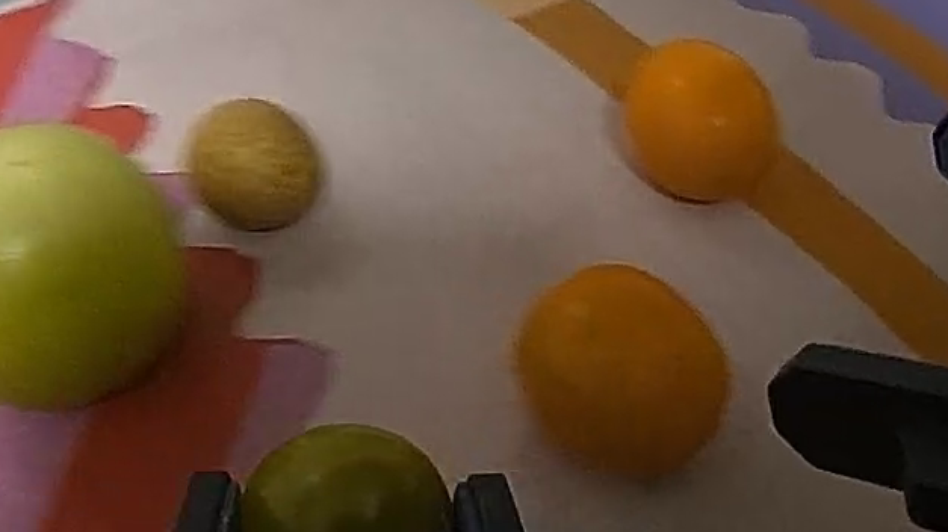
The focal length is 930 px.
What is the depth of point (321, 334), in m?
0.172
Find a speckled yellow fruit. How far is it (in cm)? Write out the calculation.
Pixel: (251, 156)
Edge pixels: (188, 165), (321, 165)
Apparent span = 321 - 188 = 133 px
True span ≈ 2.6 cm
Depth = focal length * true span / apparent span = 930 * 2.6 / 133 = 18.2 cm
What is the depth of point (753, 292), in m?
0.174
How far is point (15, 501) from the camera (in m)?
0.151
